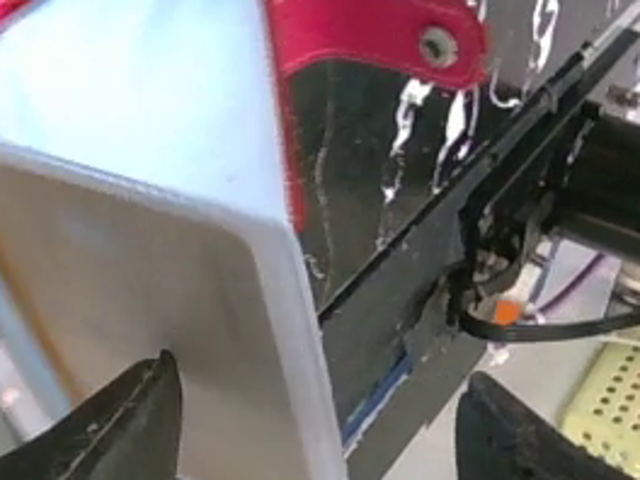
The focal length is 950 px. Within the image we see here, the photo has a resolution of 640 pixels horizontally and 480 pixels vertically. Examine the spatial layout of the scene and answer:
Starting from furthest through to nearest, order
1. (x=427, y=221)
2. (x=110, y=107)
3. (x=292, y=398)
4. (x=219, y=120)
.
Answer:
(x=427, y=221), (x=219, y=120), (x=110, y=107), (x=292, y=398)

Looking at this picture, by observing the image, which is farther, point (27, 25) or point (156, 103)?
point (156, 103)

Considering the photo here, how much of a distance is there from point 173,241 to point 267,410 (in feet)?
0.099

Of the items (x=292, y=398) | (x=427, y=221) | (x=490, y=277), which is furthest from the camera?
(x=490, y=277)

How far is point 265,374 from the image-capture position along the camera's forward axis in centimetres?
12.6

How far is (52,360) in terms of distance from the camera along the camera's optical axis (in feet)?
0.536

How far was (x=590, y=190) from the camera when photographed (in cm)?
42.4

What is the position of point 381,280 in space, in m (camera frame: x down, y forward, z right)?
(0.014, 0.326, 0.021)

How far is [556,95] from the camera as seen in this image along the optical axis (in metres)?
0.425

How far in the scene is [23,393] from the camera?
16.2 centimetres

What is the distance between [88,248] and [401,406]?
0.271 metres

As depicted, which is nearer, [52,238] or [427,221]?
[52,238]

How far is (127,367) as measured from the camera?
0.490 ft

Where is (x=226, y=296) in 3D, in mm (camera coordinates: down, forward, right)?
(7, 118, -12)

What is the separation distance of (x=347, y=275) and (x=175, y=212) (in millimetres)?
185

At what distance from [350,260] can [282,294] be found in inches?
7.13

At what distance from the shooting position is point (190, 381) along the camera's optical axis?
139mm

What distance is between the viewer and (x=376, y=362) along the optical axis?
13.81 inches

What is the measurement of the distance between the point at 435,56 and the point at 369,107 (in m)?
0.066

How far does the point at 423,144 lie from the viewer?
0.311 meters

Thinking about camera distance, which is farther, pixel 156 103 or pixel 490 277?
pixel 490 277

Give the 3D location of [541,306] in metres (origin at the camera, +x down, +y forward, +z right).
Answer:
(0.037, 0.522, 0.122)

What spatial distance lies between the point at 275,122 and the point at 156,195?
92 mm
